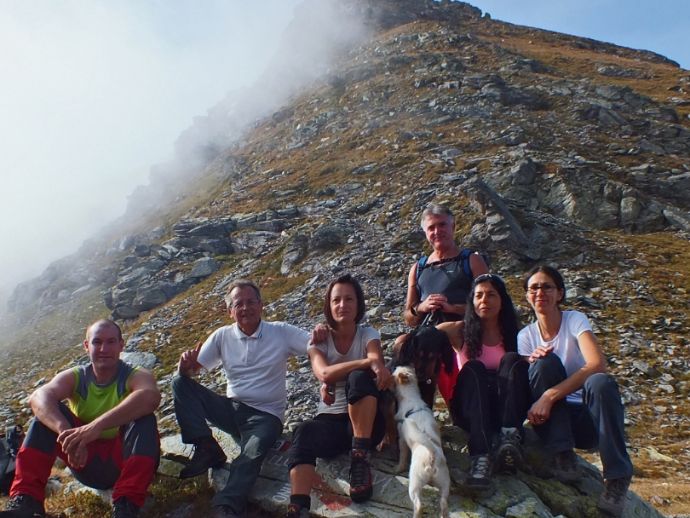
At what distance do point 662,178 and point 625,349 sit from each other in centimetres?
1992

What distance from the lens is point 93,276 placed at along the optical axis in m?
43.0

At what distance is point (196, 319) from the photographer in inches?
1083

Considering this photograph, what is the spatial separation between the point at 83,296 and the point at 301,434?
1552 inches

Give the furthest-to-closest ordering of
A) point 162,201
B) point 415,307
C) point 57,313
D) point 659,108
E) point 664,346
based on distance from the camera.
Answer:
point 162,201 > point 659,108 > point 57,313 > point 664,346 > point 415,307

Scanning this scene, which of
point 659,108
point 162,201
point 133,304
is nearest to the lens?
point 133,304

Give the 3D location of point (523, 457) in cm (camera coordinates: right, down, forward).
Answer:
(222, 249, 656)

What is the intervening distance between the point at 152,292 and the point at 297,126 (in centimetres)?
2902

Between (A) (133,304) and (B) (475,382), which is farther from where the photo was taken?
(A) (133,304)

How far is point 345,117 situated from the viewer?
5325 cm

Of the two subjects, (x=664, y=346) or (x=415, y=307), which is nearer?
(x=415, y=307)

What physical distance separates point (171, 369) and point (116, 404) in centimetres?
1687

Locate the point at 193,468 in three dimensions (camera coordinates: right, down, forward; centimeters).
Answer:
(-201, 277, 671)

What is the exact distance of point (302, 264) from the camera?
29.9m

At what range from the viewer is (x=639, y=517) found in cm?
611

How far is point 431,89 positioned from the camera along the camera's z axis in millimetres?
52554

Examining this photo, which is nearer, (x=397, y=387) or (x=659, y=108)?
(x=397, y=387)

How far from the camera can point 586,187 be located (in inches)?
1269

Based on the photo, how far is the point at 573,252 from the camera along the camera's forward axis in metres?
27.3

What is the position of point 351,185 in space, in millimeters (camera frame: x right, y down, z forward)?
(346, -5123, 38932)

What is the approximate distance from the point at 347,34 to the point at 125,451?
81333 millimetres

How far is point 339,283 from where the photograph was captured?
6.80 m

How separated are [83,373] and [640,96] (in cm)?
5516
